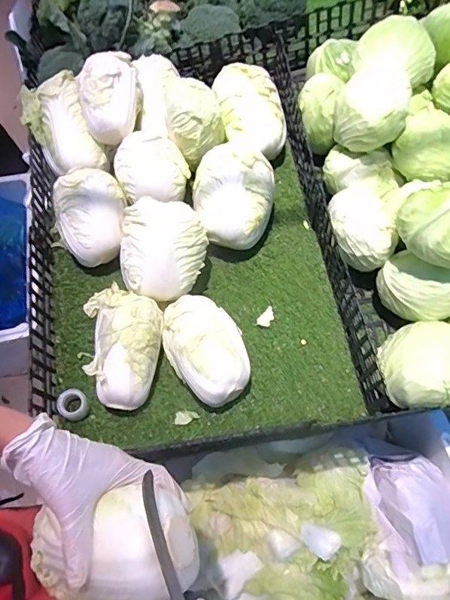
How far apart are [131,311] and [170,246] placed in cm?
11.4

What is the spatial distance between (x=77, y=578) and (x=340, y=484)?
1.888 ft

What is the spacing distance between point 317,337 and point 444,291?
20.4 cm

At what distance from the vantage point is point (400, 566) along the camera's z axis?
0.79 metres

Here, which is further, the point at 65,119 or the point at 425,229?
the point at 65,119

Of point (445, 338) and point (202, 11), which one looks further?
point (202, 11)

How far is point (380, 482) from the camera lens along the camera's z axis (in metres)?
0.83

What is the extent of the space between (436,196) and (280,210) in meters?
0.32

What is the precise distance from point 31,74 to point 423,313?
35.19 inches

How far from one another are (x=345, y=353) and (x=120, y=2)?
2.567ft

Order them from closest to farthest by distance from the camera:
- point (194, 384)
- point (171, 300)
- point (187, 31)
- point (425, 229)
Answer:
point (425, 229) → point (194, 384) → point (171, 300) → point (187, 31)

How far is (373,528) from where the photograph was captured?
797 mm

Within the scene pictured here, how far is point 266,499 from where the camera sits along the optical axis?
76.3 centimetres

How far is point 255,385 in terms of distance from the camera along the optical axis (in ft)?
2.28

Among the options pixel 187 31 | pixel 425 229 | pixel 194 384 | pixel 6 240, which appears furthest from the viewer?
pixel 6 240

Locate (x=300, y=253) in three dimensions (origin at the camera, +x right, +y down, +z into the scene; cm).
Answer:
(13.6, -8.3, 79.0)

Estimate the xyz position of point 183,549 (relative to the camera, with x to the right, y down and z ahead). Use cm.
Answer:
(-3.5, 21.0, 37.0)

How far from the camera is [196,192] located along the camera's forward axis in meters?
0.75

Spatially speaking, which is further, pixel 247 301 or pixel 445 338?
pixel 247 301

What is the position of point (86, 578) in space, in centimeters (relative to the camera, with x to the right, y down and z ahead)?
(-10.9, 21.9, 34.5)

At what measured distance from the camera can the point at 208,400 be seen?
2.062 feet

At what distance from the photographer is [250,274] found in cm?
77.8

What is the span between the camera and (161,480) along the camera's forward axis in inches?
16.40
